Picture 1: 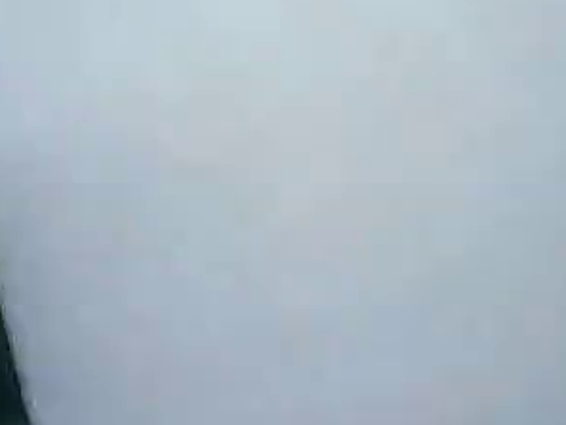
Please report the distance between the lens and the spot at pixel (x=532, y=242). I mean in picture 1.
about 9.6 inches
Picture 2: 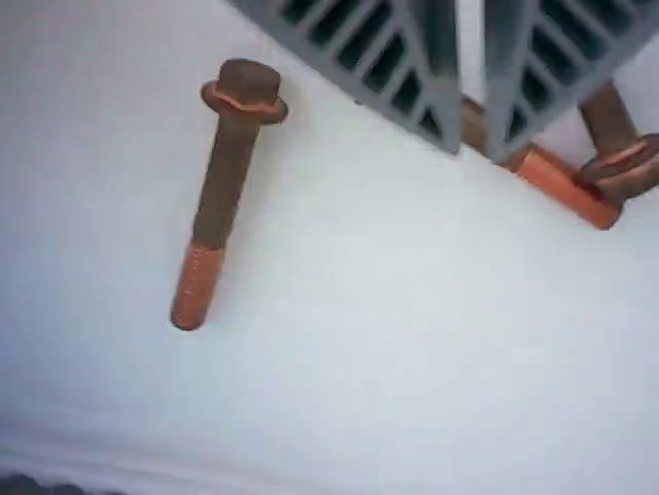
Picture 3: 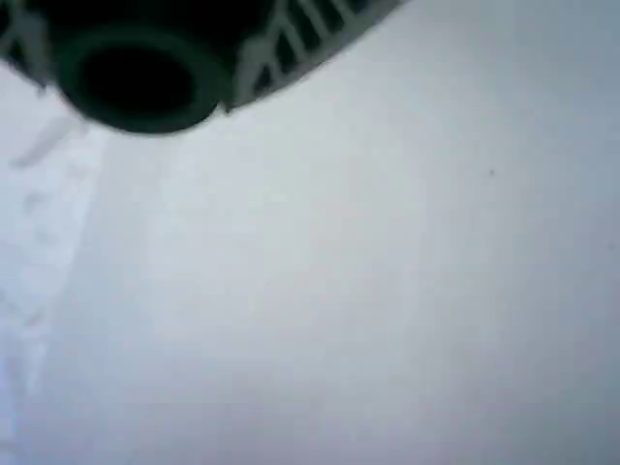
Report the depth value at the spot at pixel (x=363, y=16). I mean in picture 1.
about 8.4 inches
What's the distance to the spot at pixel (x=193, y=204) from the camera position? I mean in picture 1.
about 9.3 inches
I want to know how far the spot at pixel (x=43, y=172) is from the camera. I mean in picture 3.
about 8.5 inches
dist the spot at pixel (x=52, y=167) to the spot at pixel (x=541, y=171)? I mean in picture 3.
about 9.3 inches
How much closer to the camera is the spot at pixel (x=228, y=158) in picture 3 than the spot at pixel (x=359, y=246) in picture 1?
1.3 inches
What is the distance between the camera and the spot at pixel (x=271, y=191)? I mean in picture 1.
about 9.3 inches
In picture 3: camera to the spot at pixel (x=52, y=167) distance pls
about 8.4 inches
